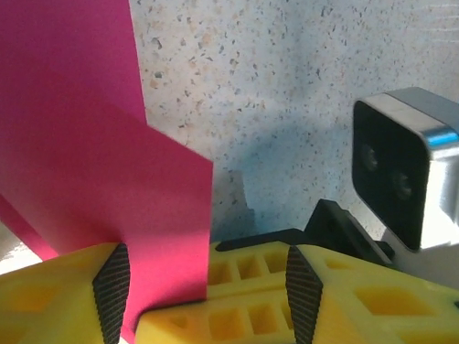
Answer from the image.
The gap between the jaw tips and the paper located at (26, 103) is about 0.059 meters.
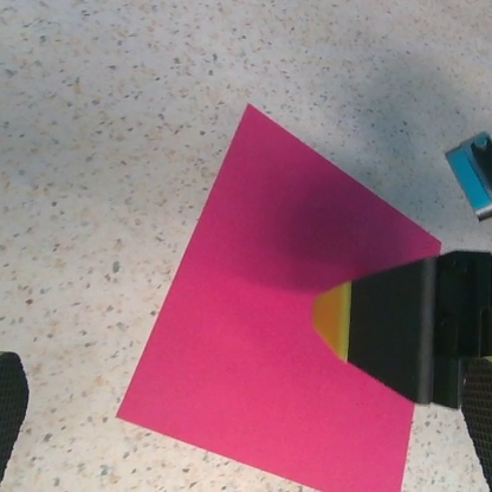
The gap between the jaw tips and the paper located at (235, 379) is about 0.160 meters.
